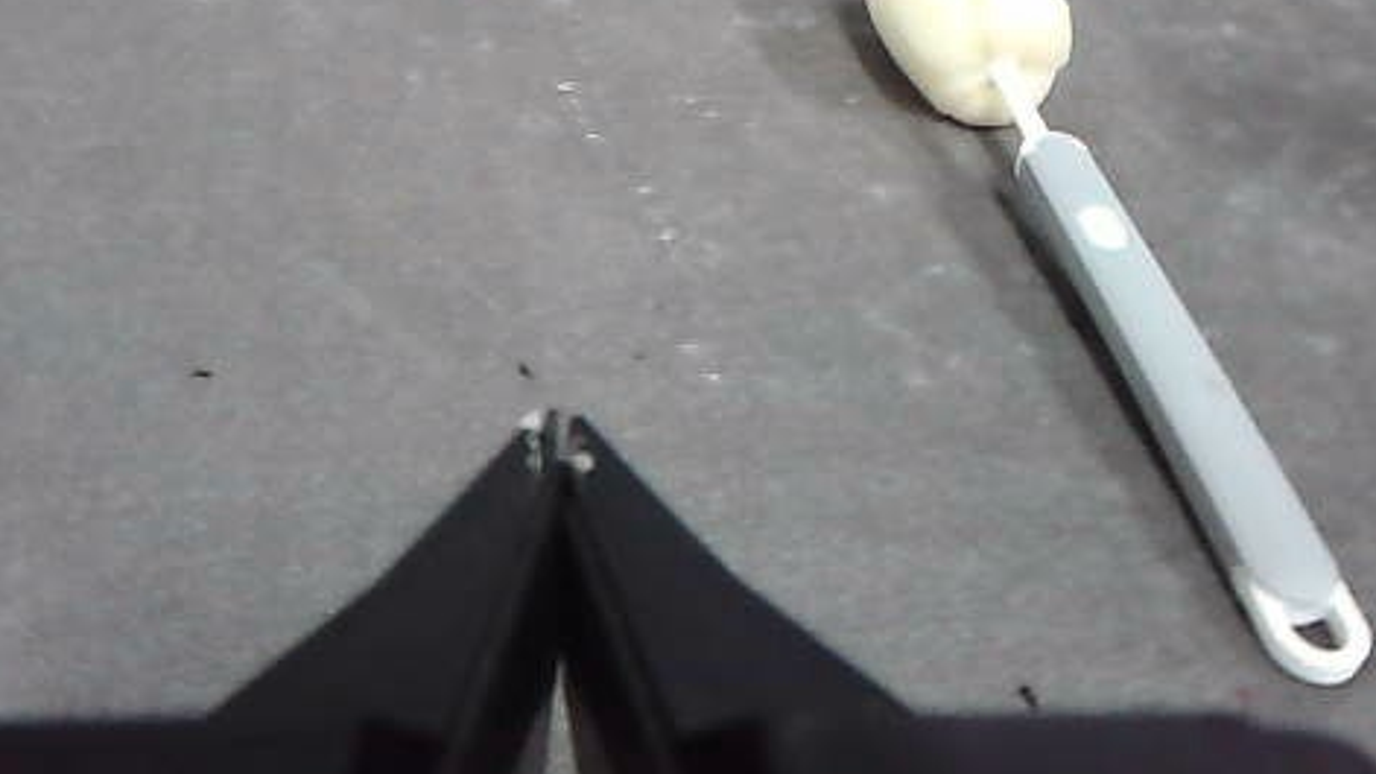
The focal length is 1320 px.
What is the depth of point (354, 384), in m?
0.30
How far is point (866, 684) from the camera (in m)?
0.08
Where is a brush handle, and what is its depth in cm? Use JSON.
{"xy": [1283, 573], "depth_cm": 26.8}
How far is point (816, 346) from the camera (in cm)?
32.9
